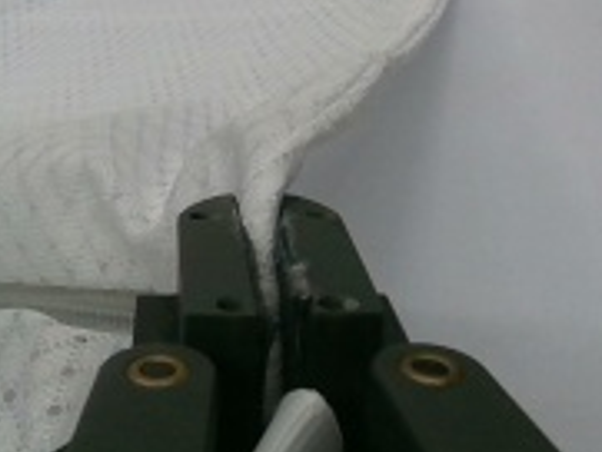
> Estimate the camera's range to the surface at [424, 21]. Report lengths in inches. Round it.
11
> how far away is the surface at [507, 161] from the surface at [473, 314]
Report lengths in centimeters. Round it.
6
